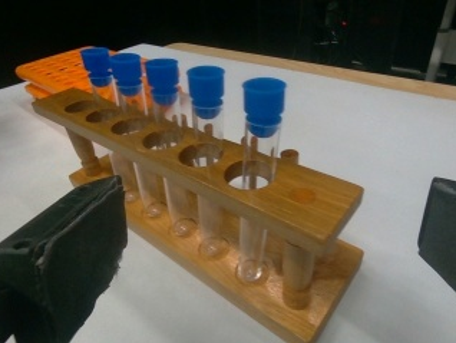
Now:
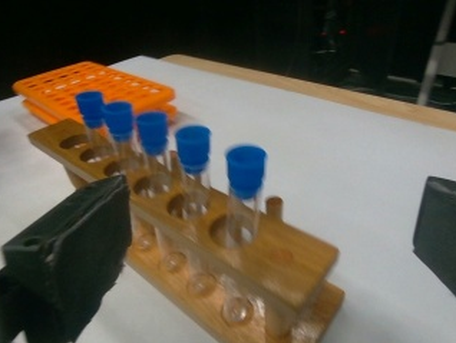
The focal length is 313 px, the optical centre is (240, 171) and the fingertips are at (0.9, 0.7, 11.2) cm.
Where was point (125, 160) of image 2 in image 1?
[133, 119]
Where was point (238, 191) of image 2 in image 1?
[256, 124]
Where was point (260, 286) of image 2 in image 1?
[280, 222]
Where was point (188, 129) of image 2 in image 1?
[200, 68]
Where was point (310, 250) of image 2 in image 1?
[333, 189]
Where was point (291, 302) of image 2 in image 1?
[316, 236]
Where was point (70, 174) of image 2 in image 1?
[76, 138]
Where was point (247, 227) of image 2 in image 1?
[263, 175]
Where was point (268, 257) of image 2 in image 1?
[289, 196]
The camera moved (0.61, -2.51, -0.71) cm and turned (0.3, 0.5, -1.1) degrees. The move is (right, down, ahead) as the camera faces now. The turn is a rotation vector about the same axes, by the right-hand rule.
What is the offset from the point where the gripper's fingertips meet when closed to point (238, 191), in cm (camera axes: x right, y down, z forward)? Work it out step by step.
Same point in image 1: (256, 124)
Lens distortion: small
With the camera's turn undone = (256, 124) rotated by (-0.3, -0.5, 1.1) degrees = (254, 126)
Disparity in y = 126 - 191 = -65 px
Pixels from centre = 126 - 171 = -45 px
Depth = (focal length * move down - pixels from centre * move ahead) / disparity = (313 * (-2.51) - (-45) * (-0.71)) / (-65) = (-785.63 - 31.95) / (-65) = -817.58 / (-65) = 12.6 cm
Right of the camera = (x - centre x) * depth / focal length = (238 - 240) * 12.6 / 313 = -0.1 cm
Down from the camera = (y - centre y) * depth / focal length = (191 - 171) * 12.6 / 313 = 0.8 cm
From the fingertips = (right, down, depth) - fingertips = (-0.1, 0.8, 12.6) - (0.9, 0.7, 11.2) = (-1.0, 0.1, 1.4) cm
Is that point where the fingertips would close? maybe
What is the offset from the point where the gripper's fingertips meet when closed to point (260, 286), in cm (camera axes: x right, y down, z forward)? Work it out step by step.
Same point in image 1: (280, 222)
Lens distortion: small
With the camera's turn undone = (280, 222) rotated by (-0.3, -0.5, 1.1) degrees = (276, 224)
Disparity in y = 224 - 286 = -62 px
Pixels from centre = 224 - 171 = 53 px
Depth = (focal length * move down - pixels from centre * move ahead) / disparity = (313 * (-2.51) - 53 * (-0.71)) / (-62) = (-785.63 - (-37.63)) / (-62) = -748 / (-62) = 12.1 cm
Right of the camera = (x - centre x) * depth / focal length = (260 - 240) * 12.1 / 313 = 0.8 cm
Down from the camera = (y - centre y) * depth / focal length = (286 - 171) * 12.1 / 313 = 4.4 cm
From the fingertips = (right, down, depth) - fingertips = (0.8, 4.4, 12.1) - (0.9, 0.7, 11.2) = (-0.1, 3.7, 0.9) cm
Is that point where the fingertips would close? no
